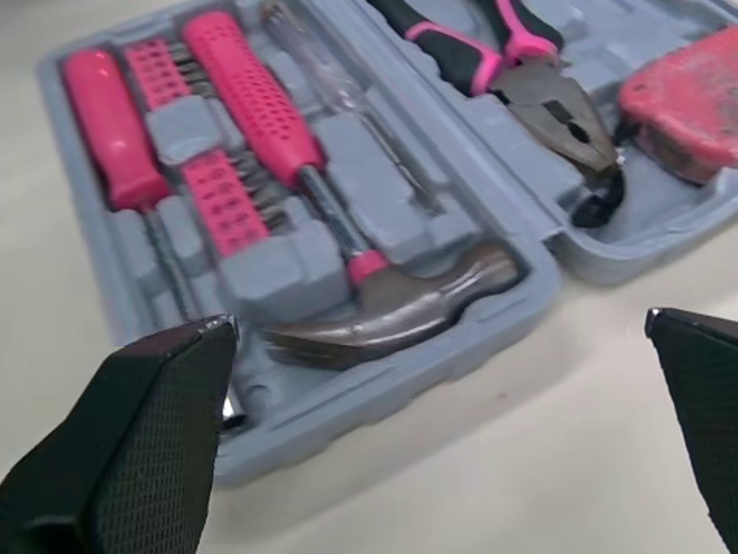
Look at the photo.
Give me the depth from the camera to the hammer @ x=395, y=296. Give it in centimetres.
18.3
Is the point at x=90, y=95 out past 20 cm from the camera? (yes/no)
Yes.
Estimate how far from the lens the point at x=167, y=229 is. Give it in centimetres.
20.5
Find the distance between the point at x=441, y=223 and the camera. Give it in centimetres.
19.8
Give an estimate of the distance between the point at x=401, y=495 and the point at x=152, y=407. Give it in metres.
0.103
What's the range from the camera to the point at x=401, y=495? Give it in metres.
0.159
